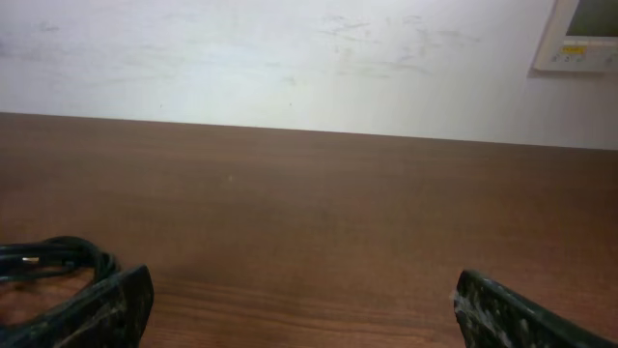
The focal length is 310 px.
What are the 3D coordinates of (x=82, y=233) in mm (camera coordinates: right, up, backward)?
(-256, -70, -355)

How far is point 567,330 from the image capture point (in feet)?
0.20

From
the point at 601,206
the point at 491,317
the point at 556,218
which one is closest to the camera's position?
the point at 491,317

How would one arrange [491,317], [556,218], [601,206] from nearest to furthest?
[491,317] < [556,218] < [601,206]

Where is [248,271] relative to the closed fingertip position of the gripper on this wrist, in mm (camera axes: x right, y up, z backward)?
(-58, -64, -220)

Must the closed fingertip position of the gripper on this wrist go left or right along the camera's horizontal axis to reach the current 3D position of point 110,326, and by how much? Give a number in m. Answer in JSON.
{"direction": "left", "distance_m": 0.047}

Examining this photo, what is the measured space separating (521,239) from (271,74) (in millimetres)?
463

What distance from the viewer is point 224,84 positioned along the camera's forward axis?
59.6cm

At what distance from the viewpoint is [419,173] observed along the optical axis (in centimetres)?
49.7

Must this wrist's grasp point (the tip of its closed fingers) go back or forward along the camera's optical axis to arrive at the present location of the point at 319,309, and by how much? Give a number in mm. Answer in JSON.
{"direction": "forward", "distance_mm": 184}

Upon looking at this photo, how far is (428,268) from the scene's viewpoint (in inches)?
12.79

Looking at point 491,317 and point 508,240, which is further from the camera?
point 508,240

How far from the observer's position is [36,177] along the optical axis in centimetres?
45.3

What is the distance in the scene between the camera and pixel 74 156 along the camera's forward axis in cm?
51.1

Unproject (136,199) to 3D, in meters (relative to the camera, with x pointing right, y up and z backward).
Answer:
(-0.225, -0.036, -0.413)

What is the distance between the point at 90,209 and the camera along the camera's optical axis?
392 mm

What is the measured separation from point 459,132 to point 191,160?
0.49m

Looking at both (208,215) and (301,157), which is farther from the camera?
(301,157)

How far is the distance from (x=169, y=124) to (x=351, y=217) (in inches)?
17.42

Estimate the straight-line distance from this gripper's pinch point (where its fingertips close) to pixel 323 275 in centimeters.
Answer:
22.8

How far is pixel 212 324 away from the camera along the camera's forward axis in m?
0.26

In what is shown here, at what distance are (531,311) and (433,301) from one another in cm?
24.9

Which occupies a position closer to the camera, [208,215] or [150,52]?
[208,215]

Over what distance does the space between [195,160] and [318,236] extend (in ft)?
0.85

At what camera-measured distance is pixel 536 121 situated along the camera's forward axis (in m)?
0.58

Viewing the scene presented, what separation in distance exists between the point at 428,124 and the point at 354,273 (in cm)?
38.8

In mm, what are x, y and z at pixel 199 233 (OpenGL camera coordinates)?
(-123, -70, -360)
